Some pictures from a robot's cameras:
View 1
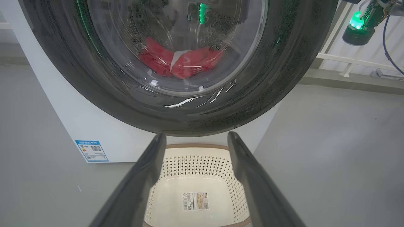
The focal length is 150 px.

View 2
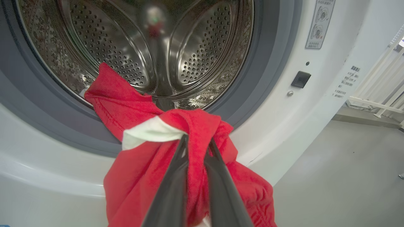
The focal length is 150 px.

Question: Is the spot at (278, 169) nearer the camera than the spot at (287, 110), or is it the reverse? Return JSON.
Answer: {"answer": "spot at (287, 110)"}

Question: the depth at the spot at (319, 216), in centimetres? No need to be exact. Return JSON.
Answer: {"answer_cm": 64}

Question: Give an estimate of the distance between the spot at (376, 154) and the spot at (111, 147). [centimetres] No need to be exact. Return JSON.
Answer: {"answer_cm": 171}

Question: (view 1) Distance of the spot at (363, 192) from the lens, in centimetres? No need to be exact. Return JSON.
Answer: {"answer_cm": 65}

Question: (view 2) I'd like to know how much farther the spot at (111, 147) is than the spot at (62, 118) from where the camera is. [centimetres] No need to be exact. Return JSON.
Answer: {"answer_cm": 3}

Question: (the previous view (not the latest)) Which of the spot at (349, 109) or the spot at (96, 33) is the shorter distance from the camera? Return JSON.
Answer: {"answer": "spot at (96, 33)"}

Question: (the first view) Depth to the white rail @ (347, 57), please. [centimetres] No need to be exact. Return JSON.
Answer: {"answer_cm": 128}

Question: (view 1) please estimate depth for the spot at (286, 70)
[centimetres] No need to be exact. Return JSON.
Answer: {"answer_cm": 32}

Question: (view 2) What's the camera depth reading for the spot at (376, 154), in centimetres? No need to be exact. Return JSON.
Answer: {"answer_cm": 111}

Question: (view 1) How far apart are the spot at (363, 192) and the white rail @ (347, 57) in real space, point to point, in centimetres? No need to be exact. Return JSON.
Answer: {"answer_cm": 121}

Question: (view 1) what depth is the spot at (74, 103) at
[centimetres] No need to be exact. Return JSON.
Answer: {"answer_cm": 36}

